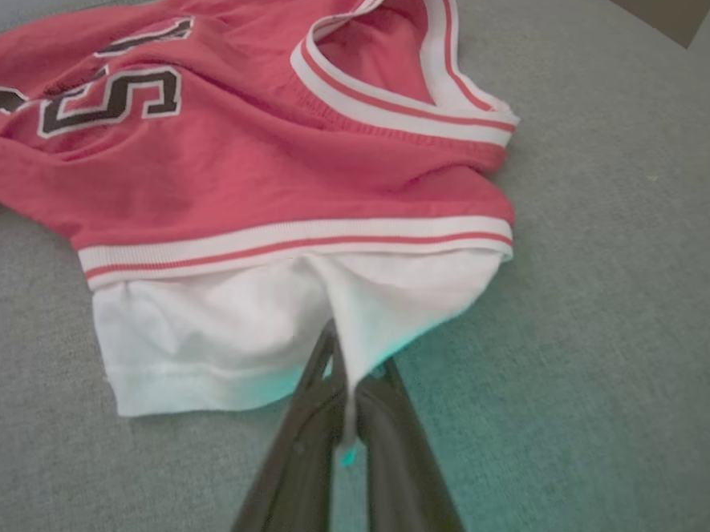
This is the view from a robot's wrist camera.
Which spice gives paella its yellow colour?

Saffron

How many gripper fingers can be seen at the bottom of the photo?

There are two gripper fingers.

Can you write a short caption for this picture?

Gripper pinching clothing on a grey surface

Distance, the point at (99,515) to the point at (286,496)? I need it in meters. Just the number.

0.103

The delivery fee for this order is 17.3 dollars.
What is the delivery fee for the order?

17.3 dollars

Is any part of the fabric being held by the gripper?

Yes, a white part is.

